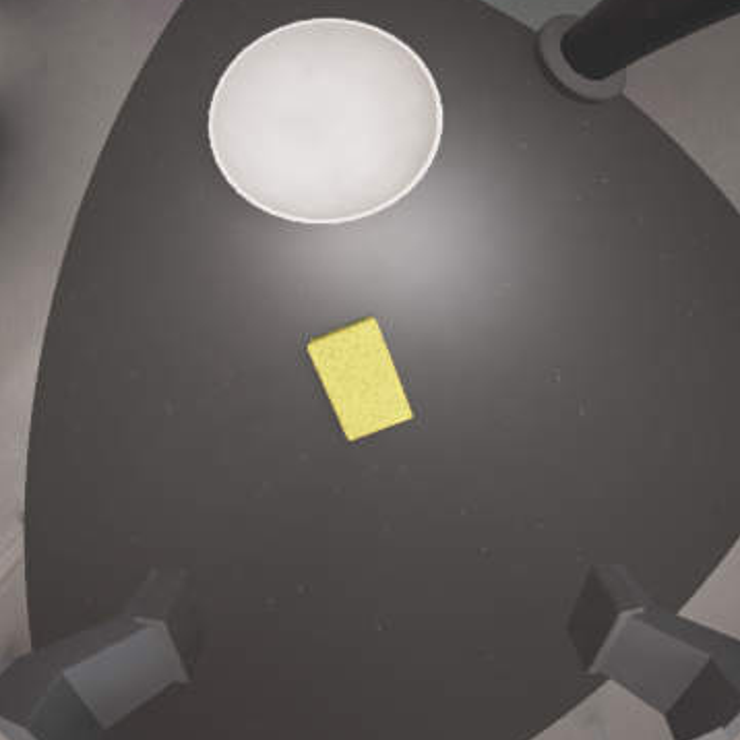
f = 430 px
Relative to the fingertips, is the bowl seen at (x=325, y=120) or the sponge seen at (x=360, y=377) nearer?
Answer:
the sponge
vertical offset of the spot at pixel (x=501, y=263) from the tool axis in the gripper frame (mm)? No need to be exact.
Answer:
82 mm up
Side offset from my fingertips to the spot at pixel (x=501, y=263) (mm)? No need to be exact.
Answer:
110 mm right
How much farther forward along the approach axis is the spot at pixel (x=501, y=263) than the fingertips (mm)? No need to be exact.
Answer:
about 278 mm
To get the tool pointing straight at the spot at pixel (x=232, y=32), which way do I go and by how much (mm)? No need to be exact.
Answer:
117 mm left, 295 mm up
